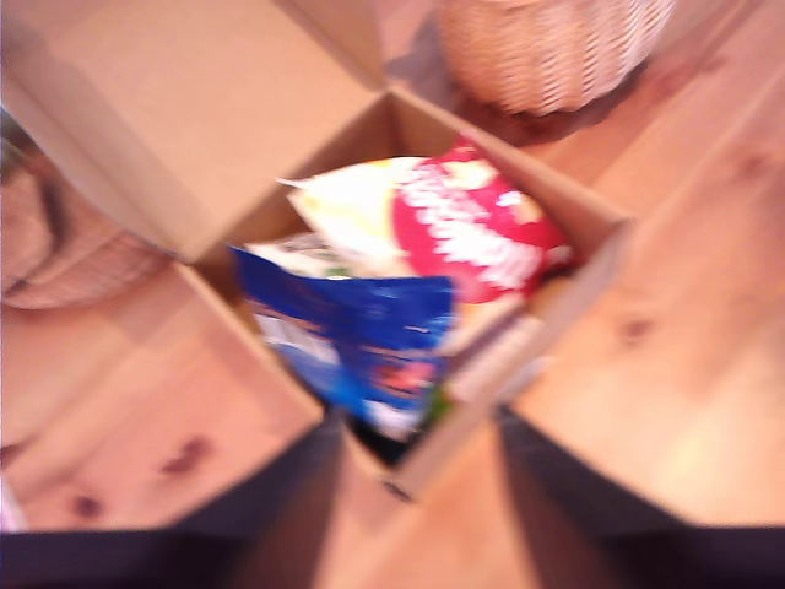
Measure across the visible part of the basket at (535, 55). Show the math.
Actual size: about 15.1 cm
Edge pixels: (445, 57), (645, 57)
Size in pixels = 645 - 445 = 200 px
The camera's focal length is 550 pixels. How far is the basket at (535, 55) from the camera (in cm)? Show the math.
Distance = focal length * actual size / size in pixels = 550 * 15.1 / 200 = 41.5 cm
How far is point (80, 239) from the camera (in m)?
0.462
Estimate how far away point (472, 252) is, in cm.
32.7
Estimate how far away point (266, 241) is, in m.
0.394
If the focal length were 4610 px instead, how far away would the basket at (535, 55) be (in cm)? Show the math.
Distance = focal length * actual size / size in pixels = 4610 * 15.1 / 200 = 348.1 cm
